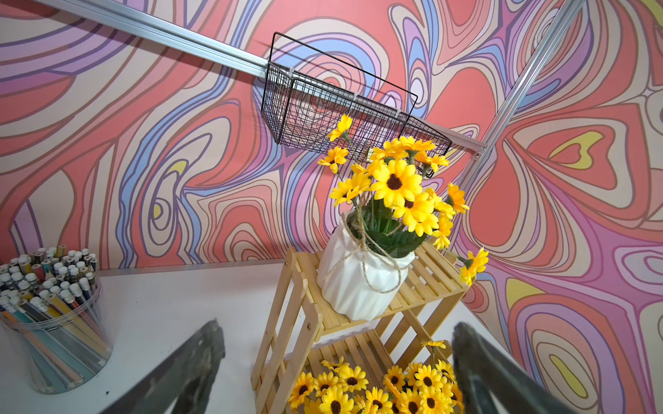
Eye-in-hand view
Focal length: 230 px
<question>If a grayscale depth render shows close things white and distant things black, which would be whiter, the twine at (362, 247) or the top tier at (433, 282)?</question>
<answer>the twine</answer>
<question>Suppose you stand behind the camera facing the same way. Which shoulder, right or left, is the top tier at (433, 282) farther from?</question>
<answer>left</answer>
